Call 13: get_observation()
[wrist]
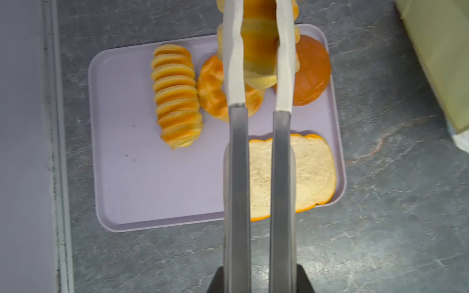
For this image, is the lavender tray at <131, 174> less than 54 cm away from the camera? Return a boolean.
true

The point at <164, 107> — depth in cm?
around 32.1 cm

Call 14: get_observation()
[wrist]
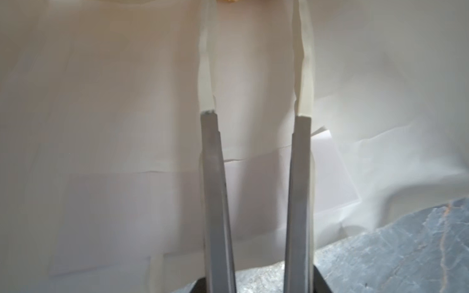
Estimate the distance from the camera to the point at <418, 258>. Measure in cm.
around 17.5 cm

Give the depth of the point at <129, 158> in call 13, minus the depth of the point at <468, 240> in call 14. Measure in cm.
18.8 cm

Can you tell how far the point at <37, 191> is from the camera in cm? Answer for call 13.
around 38.7 cm

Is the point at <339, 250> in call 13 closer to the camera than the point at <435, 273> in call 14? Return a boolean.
false

